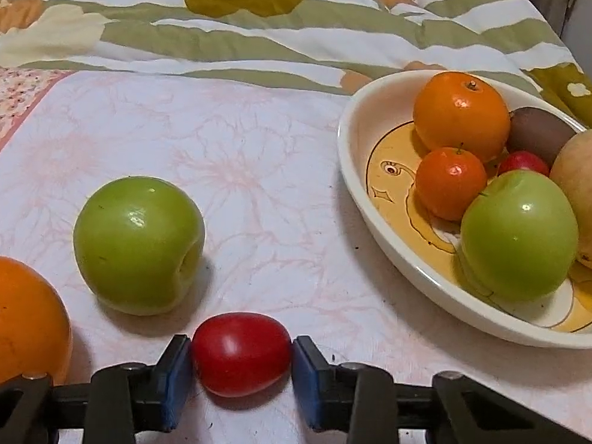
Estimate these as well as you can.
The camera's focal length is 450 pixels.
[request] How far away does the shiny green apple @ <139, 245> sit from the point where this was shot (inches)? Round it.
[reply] I'd estimate 6 in.
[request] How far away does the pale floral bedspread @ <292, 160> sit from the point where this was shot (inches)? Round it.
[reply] I'd estimate 9 in.
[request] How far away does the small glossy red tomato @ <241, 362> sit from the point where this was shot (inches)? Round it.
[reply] I'd estimate 6 in.
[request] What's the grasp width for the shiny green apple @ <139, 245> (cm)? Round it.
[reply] 5 cm wide.
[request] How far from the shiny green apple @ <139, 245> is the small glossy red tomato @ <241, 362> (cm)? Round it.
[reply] Estimated: 5 cm.
